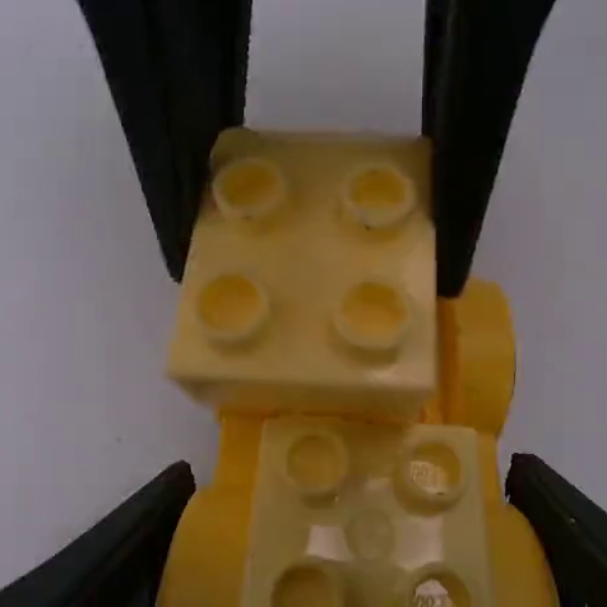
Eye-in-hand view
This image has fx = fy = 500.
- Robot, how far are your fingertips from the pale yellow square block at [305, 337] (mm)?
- 44 mm
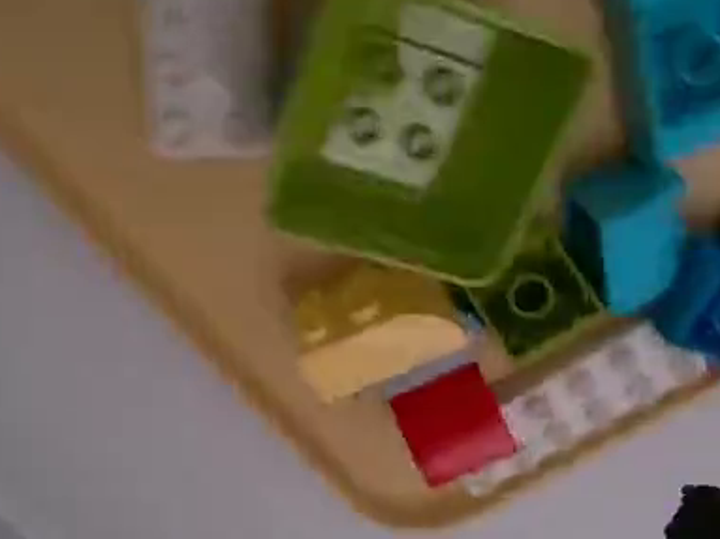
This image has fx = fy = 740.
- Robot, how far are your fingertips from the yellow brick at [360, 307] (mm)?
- 123 mm
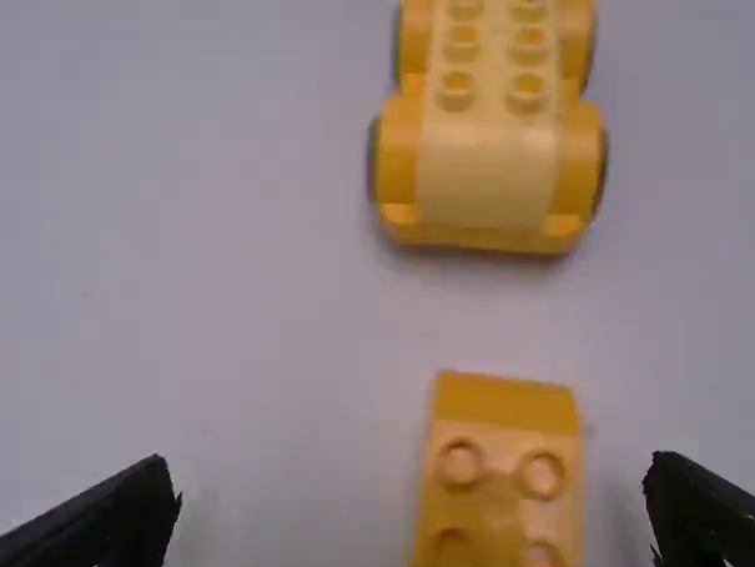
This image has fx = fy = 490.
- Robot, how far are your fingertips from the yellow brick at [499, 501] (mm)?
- 17 mm
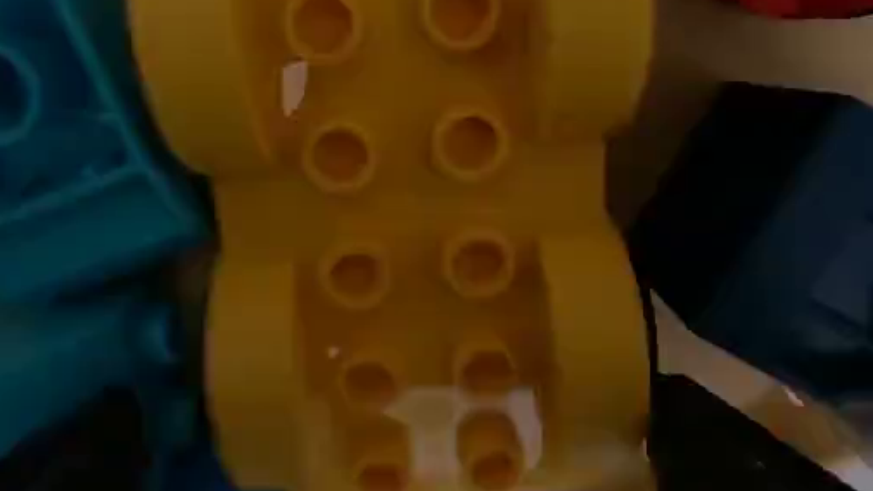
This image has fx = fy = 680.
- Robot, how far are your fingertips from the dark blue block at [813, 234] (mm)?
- 58 mm
